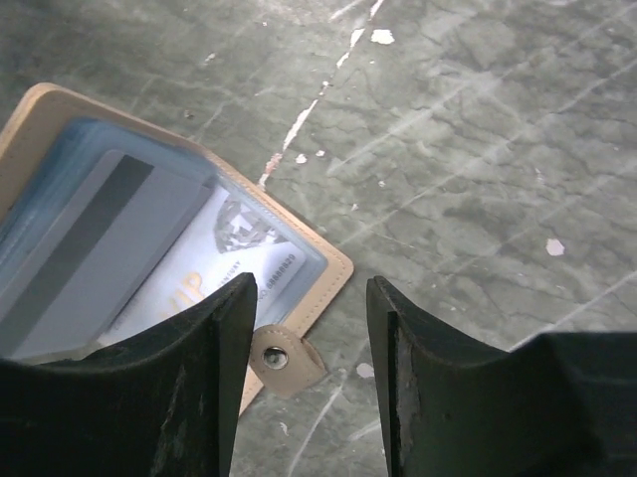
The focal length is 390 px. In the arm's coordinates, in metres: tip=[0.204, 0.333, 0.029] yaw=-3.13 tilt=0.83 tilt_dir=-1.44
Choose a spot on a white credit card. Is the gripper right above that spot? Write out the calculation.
White credit card: pixel (229, 240)
Going straight down, the gripper lands at: (324, 272)
Gap right in the picture ≈ -0.040 m
Gap up in the picture ≈ 0.013 m
Picture right, in the arm's axes = (cos(yaw), sin(yaw)) = (cos(-3.13), sin(-3.13)) = (-1.000, -0.012)
Picture up, in the arm's axes = (-sin(yaw), cos(yaw)) = (0.012, -1.000)
Move = gap right × picture right + gap up × picture up = -0.040 × (-1.000, -0.012) + 0.013 × (0.012, -1.000) = (0.040, -0.013) m
New position = tip + move = (0.204, 0.333) + (0.040, -0.013) = (0.244, 0.320) m
Length of the move = √(0.040² + (-0.013)²) = 0.042 m
Lined up (within 0.02 m)? 0.042 ≥ 0.02, so no
